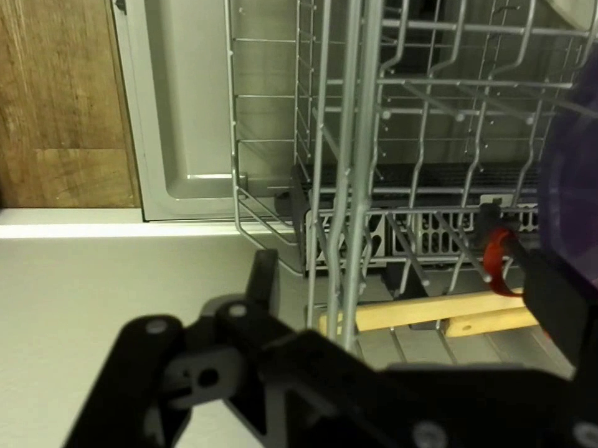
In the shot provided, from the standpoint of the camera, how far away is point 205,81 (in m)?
0.611

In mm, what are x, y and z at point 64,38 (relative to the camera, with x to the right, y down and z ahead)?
(-366, -291, 733)

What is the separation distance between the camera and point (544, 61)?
25.48 inches

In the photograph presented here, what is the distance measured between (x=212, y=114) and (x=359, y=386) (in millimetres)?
592

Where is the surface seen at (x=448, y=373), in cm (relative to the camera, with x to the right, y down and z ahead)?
(3.2, 3.2, 9.5)

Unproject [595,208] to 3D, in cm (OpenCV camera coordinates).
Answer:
(15.3, -0.8, 22.9)

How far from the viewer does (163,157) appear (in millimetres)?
630

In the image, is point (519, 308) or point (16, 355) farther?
point (16, 355)

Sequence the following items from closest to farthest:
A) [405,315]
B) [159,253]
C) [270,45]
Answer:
[405,315], [270,45], [159,253]

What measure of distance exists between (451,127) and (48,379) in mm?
608

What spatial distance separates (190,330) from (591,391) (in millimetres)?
87

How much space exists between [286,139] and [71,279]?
0.366 m

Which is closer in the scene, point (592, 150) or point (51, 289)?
point (592, 150)

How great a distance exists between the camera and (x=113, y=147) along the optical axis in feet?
2.685

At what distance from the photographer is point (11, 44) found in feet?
2.393

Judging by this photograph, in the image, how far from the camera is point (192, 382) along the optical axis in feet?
0.372

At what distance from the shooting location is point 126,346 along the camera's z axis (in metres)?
0.101

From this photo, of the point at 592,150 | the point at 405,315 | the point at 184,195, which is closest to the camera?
the point at 592,150

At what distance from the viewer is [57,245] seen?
2.467ft

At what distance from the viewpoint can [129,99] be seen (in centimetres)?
61.2

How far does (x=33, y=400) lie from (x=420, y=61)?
612 millimetres

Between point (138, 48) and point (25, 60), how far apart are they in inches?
11.74

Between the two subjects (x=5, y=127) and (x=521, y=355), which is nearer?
(x=521, y=355)
